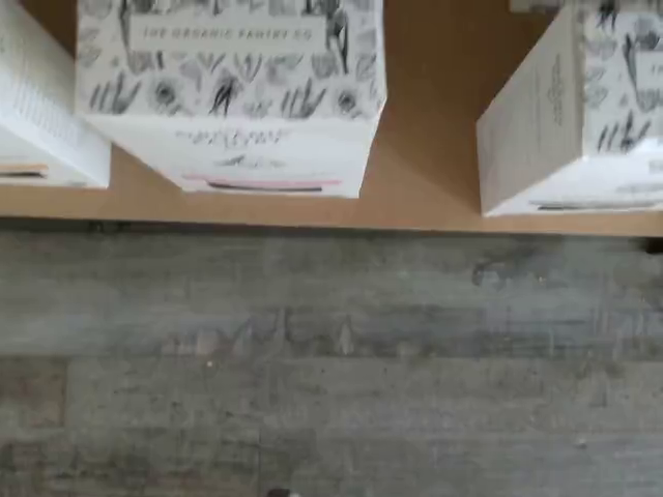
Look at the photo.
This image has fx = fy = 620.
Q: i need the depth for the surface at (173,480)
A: about 477 mm
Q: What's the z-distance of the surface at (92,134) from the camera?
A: about 393 mm
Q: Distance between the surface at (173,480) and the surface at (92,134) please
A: about 262 mm
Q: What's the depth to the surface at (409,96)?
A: about 432 mm
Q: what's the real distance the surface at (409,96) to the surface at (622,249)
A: about 216 mm
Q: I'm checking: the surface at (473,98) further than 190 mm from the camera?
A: yes
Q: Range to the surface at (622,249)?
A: about 501 mm
